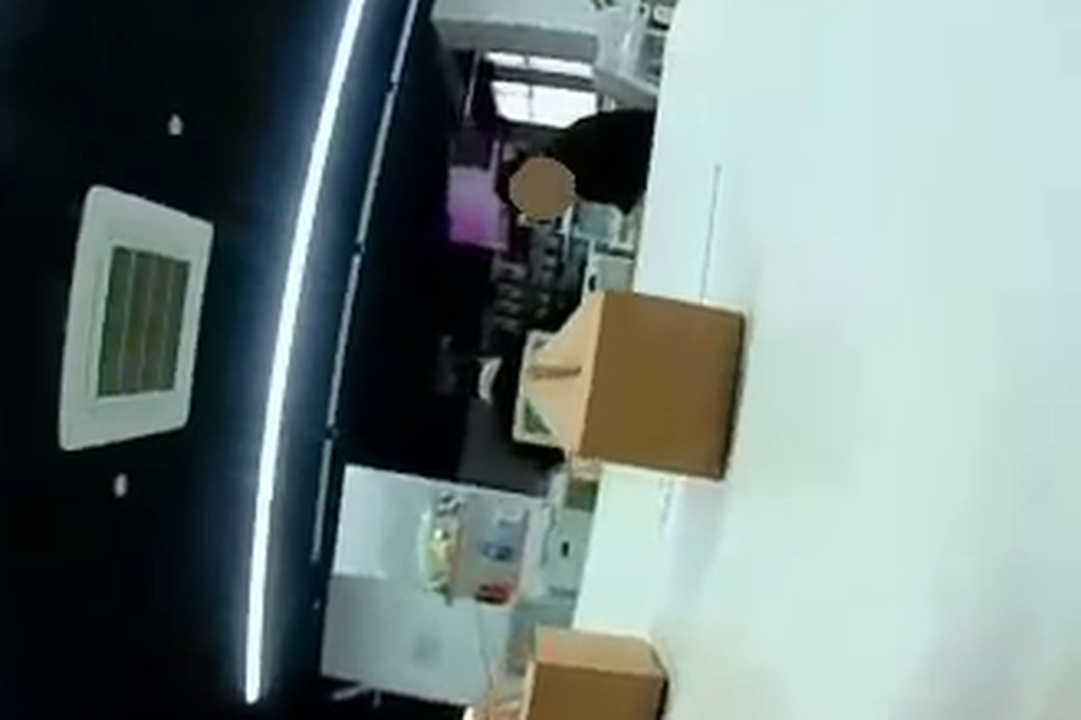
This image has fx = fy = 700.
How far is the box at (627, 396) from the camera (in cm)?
38.9
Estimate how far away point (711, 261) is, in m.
0.488
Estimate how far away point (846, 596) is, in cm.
19.3
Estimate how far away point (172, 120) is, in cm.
238.6
